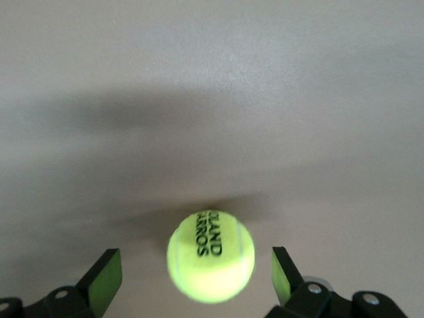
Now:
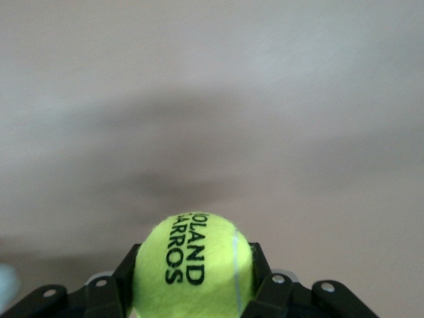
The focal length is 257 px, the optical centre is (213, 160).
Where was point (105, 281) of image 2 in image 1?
on the gripper
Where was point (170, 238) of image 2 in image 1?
moved
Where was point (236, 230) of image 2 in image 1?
moved
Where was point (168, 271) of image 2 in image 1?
moved
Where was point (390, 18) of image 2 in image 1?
[233, 59]
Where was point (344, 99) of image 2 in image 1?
[185, 156]
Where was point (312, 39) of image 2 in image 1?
[134, 79]
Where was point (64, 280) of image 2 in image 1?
out of view
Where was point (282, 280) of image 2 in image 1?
on the gripper
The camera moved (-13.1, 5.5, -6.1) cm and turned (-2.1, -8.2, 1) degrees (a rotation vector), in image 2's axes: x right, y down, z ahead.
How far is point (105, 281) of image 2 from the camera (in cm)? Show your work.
Same point in image 1: it moves with the camera, so can't triangulate
Depth ~ 11.2 cm
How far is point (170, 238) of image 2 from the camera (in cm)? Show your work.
Same point in image 1: it moved, so can't triangulate
Depth ~ 12.5 cm
